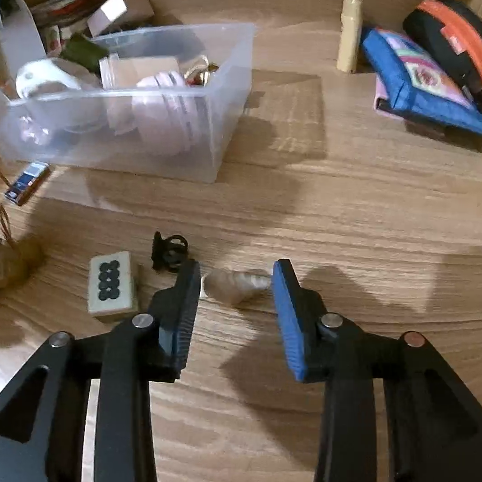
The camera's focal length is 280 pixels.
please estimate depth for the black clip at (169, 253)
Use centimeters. I'd say 14.8 centimeters.
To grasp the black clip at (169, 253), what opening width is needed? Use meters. It measures about 0.020 meters.
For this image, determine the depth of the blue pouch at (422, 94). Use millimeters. That's 179 millimeters.
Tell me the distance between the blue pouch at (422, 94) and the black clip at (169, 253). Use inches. Estimated: 8.9 inches.
